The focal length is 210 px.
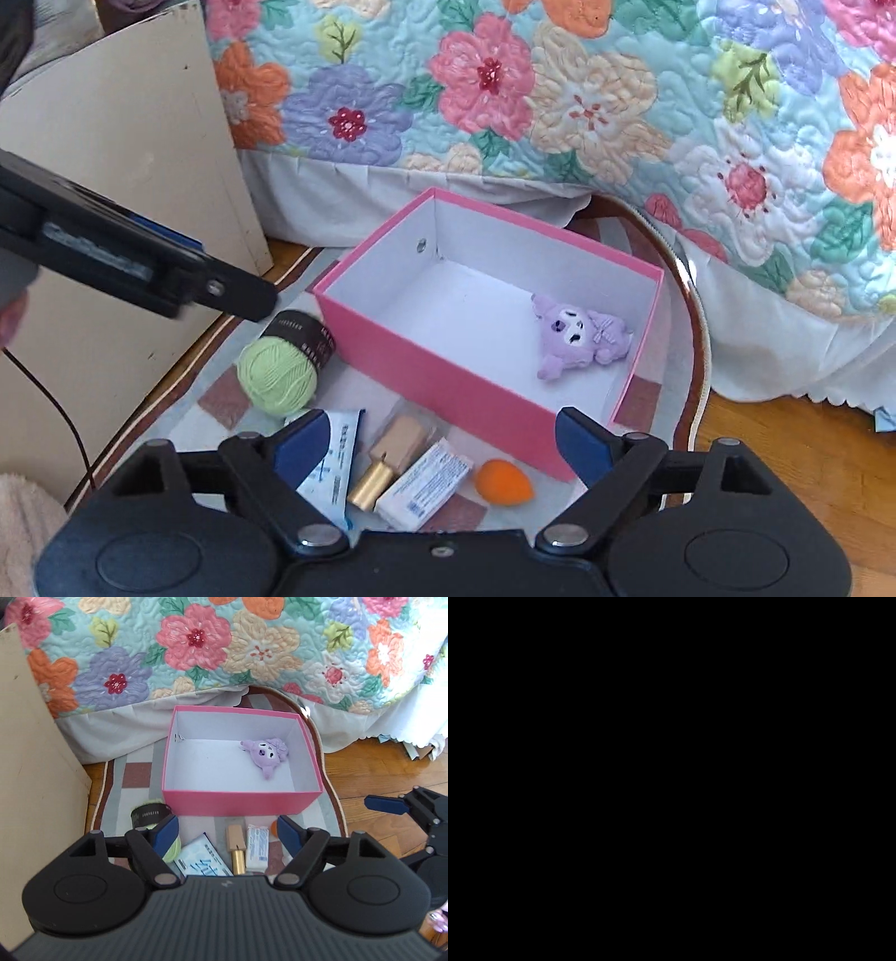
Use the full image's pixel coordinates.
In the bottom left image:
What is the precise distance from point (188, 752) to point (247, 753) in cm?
14.1

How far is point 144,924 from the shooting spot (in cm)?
3.9

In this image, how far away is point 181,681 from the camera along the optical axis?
16.77 inches

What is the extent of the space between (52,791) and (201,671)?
38.0 cm

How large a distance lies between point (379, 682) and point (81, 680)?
2.028ft

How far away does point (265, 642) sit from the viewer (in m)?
0.33

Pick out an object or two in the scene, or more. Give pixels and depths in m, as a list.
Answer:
- purple plush toy [267, 755]: 0.465 m
- pink box [241, 803]: 0.361 m
- rug [132, 793]: 0.417 m

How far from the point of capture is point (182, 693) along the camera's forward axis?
1.451 ft

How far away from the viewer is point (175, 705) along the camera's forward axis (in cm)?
41.6

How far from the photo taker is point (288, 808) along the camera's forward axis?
1.291ft

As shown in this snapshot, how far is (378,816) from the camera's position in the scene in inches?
18.16

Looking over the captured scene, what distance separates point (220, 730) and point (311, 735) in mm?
233

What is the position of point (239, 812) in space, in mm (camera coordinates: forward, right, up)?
(397, 27, -82)

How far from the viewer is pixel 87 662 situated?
0.899ft

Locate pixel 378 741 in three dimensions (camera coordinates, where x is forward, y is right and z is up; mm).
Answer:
(648, 592, 111)

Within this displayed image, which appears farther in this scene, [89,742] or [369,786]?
[369,786]

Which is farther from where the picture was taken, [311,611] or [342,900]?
[311,611]
